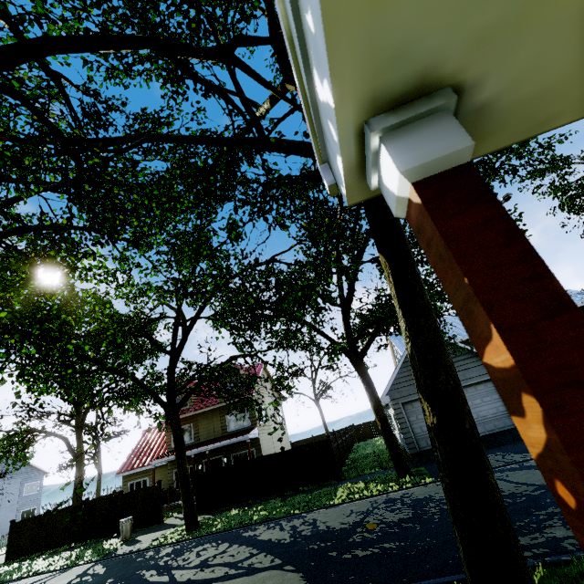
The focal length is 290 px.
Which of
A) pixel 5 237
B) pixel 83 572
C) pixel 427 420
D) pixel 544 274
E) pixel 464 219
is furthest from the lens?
pixel 5 237

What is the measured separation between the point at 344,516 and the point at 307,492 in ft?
19.1

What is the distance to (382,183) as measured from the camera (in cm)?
79

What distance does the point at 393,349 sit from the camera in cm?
3119

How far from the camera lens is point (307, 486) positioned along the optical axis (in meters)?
16.1

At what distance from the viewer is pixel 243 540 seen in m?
10.3

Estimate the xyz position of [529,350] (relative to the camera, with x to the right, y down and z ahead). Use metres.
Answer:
(0.38, 0.09, 0.47)

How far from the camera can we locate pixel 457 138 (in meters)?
0.63

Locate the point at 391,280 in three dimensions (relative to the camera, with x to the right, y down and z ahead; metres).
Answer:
(1.79, -0.21, 5.28)

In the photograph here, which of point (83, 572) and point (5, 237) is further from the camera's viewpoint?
point (5, 237)

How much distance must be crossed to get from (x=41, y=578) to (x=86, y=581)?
4.84 m

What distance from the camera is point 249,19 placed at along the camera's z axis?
6758 millimetres

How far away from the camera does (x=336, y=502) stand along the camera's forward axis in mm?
12031

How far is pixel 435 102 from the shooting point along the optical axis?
2.18ft

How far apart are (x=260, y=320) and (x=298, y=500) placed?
30.6 ft

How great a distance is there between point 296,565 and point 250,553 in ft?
7.95

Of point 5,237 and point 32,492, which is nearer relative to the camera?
point 5,237

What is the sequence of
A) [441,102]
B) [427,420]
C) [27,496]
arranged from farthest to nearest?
1. [27,496]
2. [427,420]
3. [441,102]

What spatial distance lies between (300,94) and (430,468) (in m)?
15.9

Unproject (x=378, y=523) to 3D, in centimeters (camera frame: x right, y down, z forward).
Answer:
(250, 670, 845)

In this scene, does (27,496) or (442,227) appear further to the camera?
(27,496)

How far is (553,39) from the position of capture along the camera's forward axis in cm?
64

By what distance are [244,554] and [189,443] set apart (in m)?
16.8
